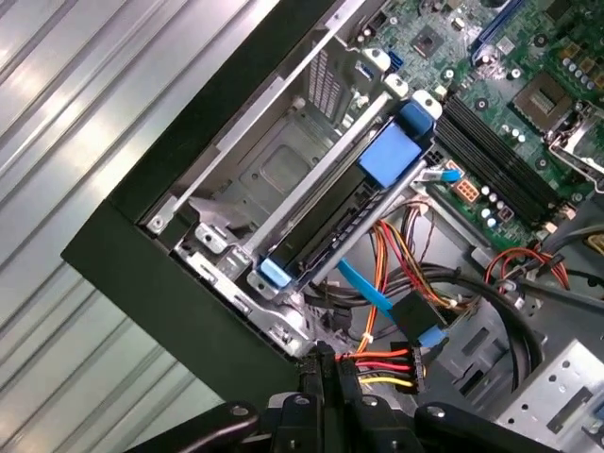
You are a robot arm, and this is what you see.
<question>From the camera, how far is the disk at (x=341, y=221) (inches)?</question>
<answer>8 inches</answer>
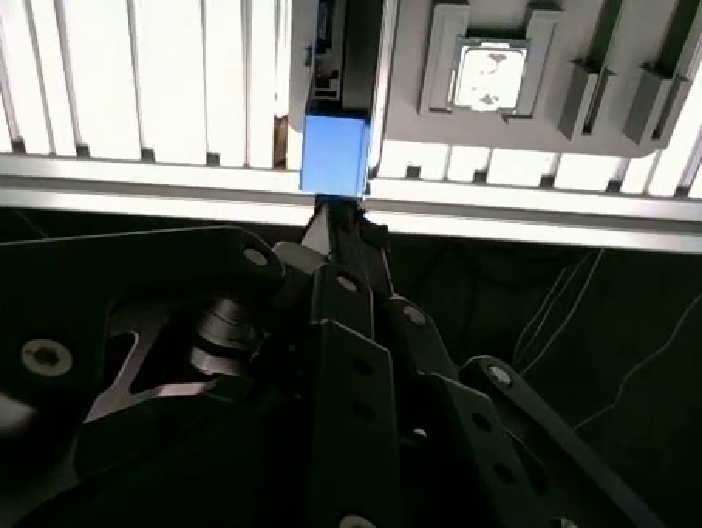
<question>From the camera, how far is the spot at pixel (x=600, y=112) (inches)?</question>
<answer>13 inches</answer>
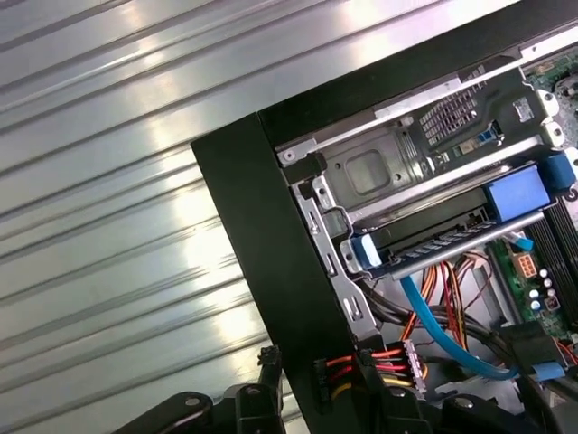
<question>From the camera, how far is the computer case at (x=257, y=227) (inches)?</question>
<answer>7 inches</answer>
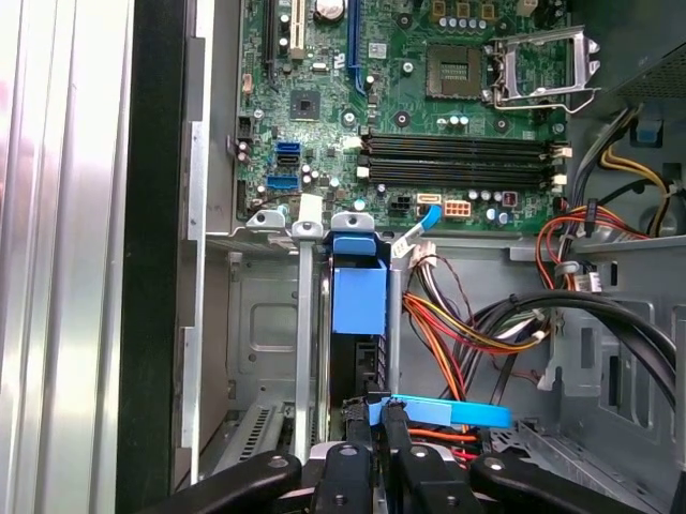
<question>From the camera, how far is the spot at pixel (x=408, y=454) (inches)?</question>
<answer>5 inches</answer>
